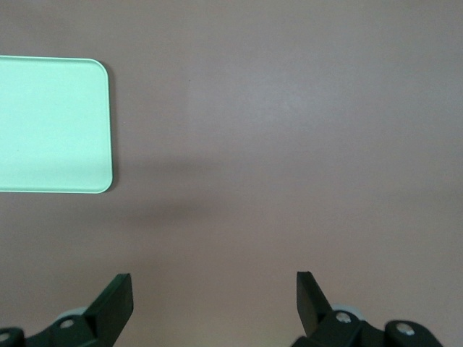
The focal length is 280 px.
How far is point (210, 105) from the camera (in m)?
0.562
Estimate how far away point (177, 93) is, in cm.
55.6
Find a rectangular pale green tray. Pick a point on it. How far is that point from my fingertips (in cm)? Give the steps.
Where the fingertips would meet: at (214, 276), depth ≈ 16.4 cm
Rectangular pale green tray: at (55, 129), depth ≈ 56.0 cm
Ahead = object depth − fingertip depth = 56.0 − 16.4 = 39.6 cm
Right of the fingertips ≈ -34.8 cm
Down from the fingertips ≈ -15.0 cm
Total distance = √(ahead² + right² + down²) = √(39.6² + (-34.8)² + (-15.0)²) = 54.8 cm
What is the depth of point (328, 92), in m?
0.564
